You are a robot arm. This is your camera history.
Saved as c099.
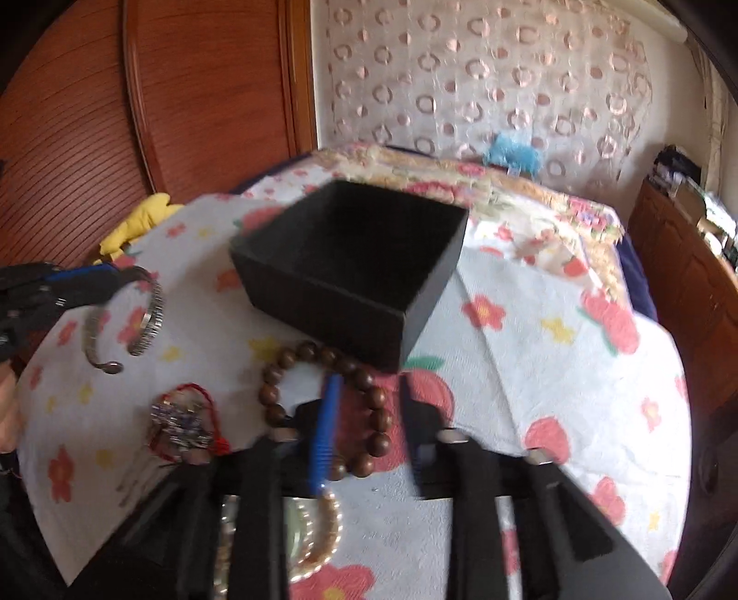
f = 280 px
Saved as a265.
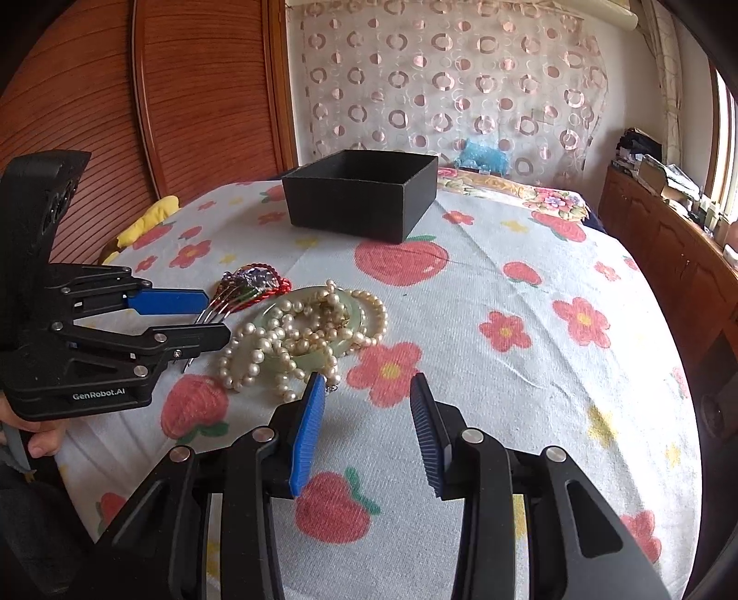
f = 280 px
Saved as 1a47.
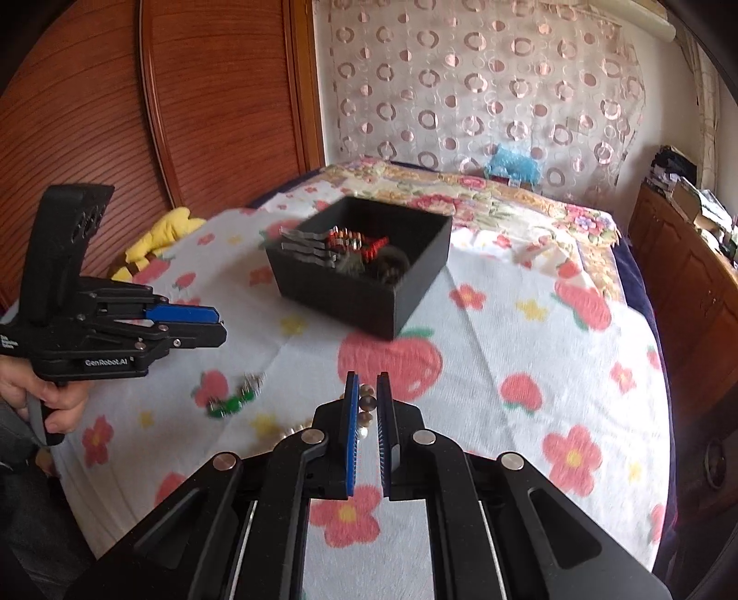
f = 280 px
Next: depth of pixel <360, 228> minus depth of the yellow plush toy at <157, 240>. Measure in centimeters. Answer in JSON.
{"estimate_cm": -22.3}
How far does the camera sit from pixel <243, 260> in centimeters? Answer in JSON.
{"estimate_cm": 32.8}
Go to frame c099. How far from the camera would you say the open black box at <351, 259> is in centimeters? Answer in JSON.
{"estimate_cm": 24.1}
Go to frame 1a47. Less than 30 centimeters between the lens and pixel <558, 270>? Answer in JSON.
{"estimate": false}
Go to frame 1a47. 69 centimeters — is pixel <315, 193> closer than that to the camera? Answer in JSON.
{"estimate": false}
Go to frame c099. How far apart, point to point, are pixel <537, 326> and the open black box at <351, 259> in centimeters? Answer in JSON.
{"estimate_cm": 16.3}
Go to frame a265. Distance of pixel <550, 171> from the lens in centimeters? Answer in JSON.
{"estimate_cm": 152.6}
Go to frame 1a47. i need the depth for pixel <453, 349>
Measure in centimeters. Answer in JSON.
{"estimate_cm": 21.7}
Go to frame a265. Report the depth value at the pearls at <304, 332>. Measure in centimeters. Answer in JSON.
{"estimate_cm": 17.0}
